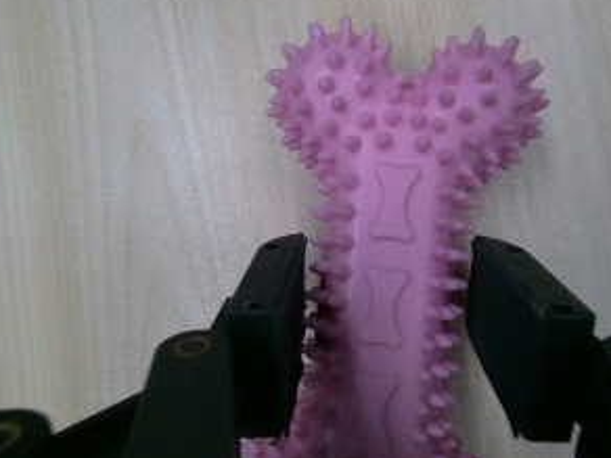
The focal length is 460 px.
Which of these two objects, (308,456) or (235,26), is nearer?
(308,456)

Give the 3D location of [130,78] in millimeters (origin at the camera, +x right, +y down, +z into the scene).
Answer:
(-48, -42, 131)

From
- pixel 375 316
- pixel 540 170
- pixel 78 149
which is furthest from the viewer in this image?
pixel 78 149

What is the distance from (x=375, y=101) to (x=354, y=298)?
0.035 meters

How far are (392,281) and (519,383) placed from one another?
2.7 centimetres

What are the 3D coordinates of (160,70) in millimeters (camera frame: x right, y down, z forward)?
(-40, -44, 129)

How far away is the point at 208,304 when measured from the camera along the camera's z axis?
4.86 inches

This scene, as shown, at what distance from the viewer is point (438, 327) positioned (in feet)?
0.250

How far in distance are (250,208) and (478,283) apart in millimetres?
63

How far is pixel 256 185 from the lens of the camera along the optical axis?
0.404 feet

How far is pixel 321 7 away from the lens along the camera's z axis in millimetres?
123

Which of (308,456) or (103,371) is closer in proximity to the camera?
(308,456)

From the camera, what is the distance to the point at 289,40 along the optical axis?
4.88 inches

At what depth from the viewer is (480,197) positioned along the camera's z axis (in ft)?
0.373

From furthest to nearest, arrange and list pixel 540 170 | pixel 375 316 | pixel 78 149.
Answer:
pixel 78 149 → pixel 540 170 → pixel 375 316

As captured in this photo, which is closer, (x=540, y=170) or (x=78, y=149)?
(x=540, y=170)

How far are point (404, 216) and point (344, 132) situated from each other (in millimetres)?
19

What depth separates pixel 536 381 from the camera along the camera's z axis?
0.067 meters

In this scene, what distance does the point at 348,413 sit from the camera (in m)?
0.076

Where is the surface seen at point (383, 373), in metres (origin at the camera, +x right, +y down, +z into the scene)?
(0.013, 0.024, 0.075)

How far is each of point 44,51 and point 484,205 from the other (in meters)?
0.129

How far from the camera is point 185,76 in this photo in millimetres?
128
